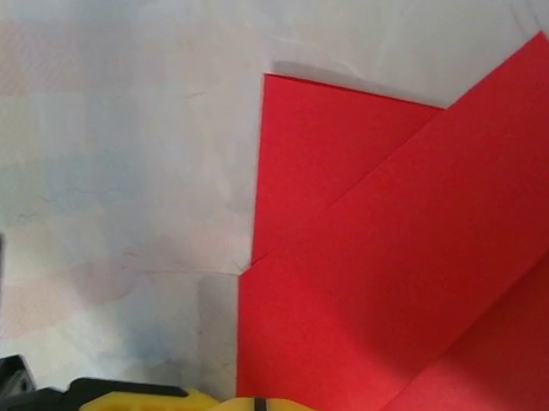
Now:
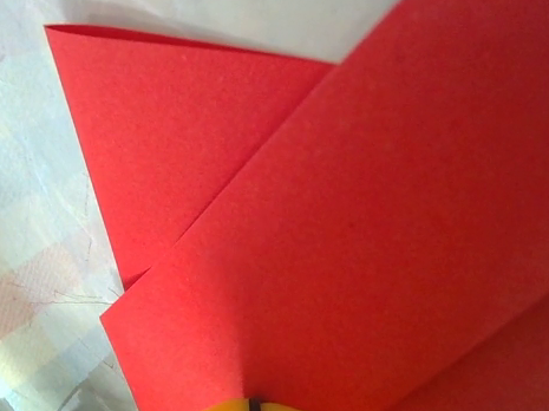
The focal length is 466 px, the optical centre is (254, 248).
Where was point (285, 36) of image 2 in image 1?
[441, 100]
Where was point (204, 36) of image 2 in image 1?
[386, 92]
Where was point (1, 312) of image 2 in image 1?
[103, 280]
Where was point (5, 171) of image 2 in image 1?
[176, 160]
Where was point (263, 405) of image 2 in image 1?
on the gripper
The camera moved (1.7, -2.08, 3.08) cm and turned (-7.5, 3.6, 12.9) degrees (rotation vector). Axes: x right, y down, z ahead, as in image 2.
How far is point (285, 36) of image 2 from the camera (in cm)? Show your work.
In image 1: (441, 100)
Lens distortion: small
Corrected for the turn = (441, 100) rotated by (7.5, -3.6, -12.9) degrees = (372, -3)
Shift in x = 372 - 285 = 87 px
Pixels from centre = 372 - 254 = 118 px
Depth = (focal length * move right - pixels from centre * move ahead) / shift = (466 * 1.7 - 118 * 3.08) / 87 = (792.2 - 363.44) / 87 = 428.76 / 87 = 4.9 cm
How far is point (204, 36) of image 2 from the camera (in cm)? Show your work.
In image 1: (386, 92)
Lens distortion: small
Corrected for the turn = (386, 92) rotated by (7.5, -3.6, -12.9) degrees = (315, 0)
Shift in x = 315 - 204 = 111 px
Pixels from centre = 315 - 254 = 61 px
Depth = (focal length * move right - pixels from centre * move ahead) / shift = (466 * 1.7 - 61 * 3.08) / 111 = (792.2 - 187.88) / 111 = 604.32 / 111 = 5.4 cm
